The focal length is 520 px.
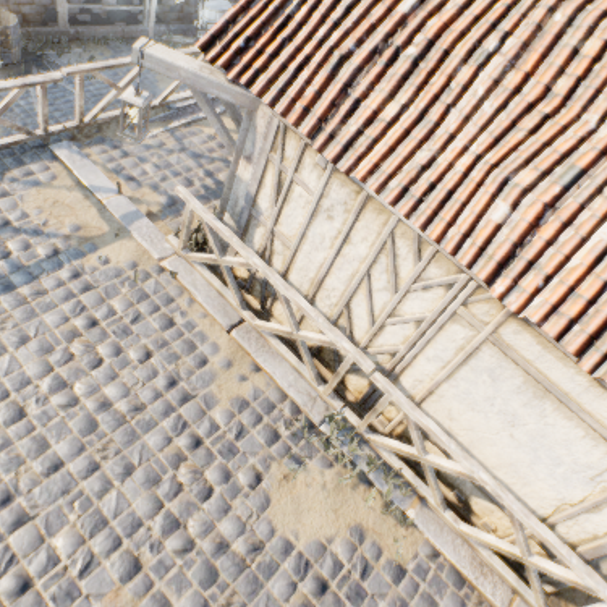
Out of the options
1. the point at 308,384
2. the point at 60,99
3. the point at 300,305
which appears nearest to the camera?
the point at 300,305

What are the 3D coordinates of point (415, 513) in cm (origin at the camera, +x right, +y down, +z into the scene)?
(132, 246, 635)

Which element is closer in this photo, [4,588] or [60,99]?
[4,588]

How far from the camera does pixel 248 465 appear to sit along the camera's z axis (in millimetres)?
6121

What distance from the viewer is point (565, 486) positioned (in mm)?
5372

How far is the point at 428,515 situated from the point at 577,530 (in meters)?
1.59

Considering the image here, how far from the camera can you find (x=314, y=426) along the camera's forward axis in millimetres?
6673

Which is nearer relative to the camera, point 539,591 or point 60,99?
point 539,591

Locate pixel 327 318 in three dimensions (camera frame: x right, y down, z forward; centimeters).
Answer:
(31, 15, 653)

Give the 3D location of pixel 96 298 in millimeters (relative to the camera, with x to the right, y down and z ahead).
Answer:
(-2690, -92, 6756)

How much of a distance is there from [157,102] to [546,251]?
7489 mm

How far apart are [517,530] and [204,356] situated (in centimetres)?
405

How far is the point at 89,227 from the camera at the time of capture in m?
7.40

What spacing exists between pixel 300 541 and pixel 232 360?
228cm

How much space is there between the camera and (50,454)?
18.1 ft

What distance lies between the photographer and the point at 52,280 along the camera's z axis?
6.71m

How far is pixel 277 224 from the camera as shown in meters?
6.31

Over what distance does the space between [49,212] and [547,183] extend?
254 inches

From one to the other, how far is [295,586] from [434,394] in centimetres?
247

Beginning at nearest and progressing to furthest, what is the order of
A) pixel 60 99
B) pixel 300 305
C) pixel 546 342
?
pixel 546 342
pixel 300 305
pixel 60 99

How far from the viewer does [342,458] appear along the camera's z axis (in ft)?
21.4

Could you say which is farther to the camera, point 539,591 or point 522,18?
point 539,591

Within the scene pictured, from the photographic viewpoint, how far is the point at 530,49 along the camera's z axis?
4761mm
